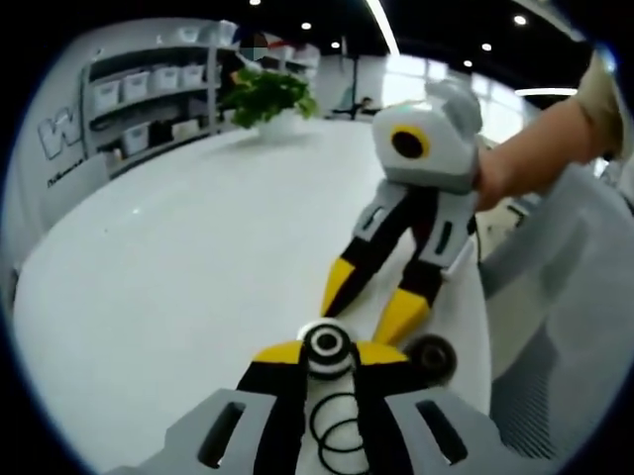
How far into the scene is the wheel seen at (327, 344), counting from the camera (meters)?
0.125 meters

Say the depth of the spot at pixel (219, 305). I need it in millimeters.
166 millimeters

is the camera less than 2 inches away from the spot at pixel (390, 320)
nope

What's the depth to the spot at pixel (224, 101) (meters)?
0.551 meters

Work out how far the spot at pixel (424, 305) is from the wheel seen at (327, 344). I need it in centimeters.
6.6 centimeters

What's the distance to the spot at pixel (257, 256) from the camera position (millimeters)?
219 millimeters

